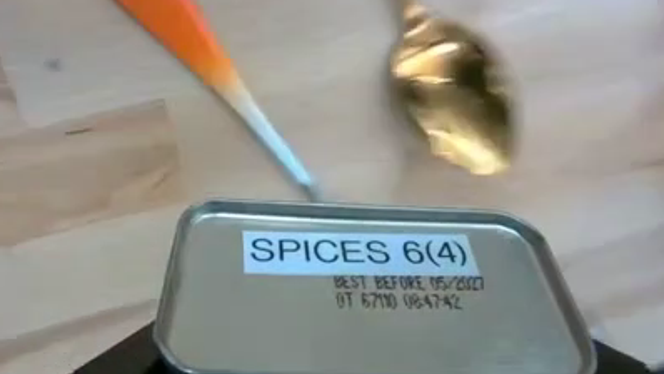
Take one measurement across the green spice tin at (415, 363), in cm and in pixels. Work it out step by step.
True size ≈ 5.7 cm
Endpoints: (164, 363), (594, 363)
Apparent size = 594 − 164 = 430 px
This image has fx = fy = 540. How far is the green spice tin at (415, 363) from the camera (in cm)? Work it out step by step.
Distance = focal length × true size ÷ apparent size = 540 × 5.7 ÷ 430 = 7.2 cm
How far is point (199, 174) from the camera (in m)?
0.22
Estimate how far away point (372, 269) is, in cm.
8.0
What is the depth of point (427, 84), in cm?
20.6
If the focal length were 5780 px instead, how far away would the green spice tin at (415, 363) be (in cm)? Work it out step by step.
Distance = focal length × true size ÷ apparent size = 5780 × 5.7 ÷ 430 = 76.6 cm
